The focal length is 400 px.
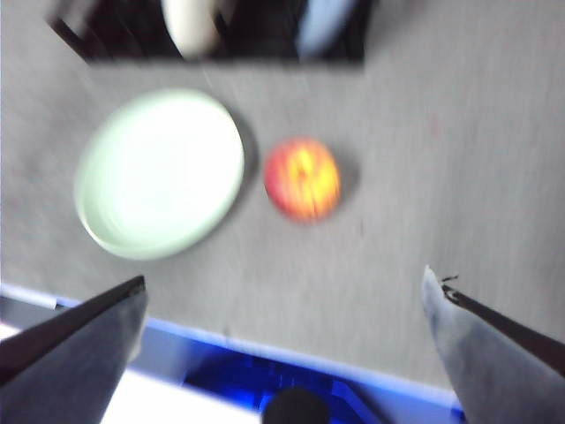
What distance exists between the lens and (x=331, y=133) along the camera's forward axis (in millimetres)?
430

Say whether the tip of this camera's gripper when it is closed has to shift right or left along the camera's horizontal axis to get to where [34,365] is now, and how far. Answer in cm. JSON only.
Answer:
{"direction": "left", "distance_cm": 5.0}

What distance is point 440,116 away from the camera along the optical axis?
404mm

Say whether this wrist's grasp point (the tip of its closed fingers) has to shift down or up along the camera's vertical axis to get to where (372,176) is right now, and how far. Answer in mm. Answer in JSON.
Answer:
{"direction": "up", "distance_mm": 61}

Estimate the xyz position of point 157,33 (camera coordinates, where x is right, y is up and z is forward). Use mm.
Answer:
(-171, 230, 517)

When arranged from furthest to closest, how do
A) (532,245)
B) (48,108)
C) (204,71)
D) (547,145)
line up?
(48,108) → (204,71) → (547,145) → (532,245)

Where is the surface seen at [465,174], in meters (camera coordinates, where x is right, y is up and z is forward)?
(0.166, 0.034, 0.377)

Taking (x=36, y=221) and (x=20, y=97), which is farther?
(x=20, y=97)

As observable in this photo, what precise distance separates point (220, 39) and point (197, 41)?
0.134ft

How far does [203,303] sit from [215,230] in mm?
77

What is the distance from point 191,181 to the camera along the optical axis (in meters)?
0.452

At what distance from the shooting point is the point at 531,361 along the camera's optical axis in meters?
0.085

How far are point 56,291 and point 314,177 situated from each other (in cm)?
32.0

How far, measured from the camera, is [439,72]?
42.2cm

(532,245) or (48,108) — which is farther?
(48,108)

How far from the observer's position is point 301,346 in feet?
1.181

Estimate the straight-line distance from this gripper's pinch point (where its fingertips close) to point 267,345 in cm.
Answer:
25.5

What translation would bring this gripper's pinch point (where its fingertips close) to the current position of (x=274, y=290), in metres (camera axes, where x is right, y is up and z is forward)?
(-0.014, -0.051, 0.251)

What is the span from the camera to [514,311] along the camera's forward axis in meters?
0.326

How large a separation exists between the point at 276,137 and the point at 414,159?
0.151m

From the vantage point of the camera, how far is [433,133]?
400mm

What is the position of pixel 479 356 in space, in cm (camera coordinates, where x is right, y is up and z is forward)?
(4.9, -3.7, 10.2)

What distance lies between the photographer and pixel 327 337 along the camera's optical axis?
356 mm

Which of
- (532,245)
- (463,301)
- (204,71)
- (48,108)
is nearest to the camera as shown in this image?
(463,301)

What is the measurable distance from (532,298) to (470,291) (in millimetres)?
46

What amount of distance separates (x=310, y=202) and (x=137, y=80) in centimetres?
33.6
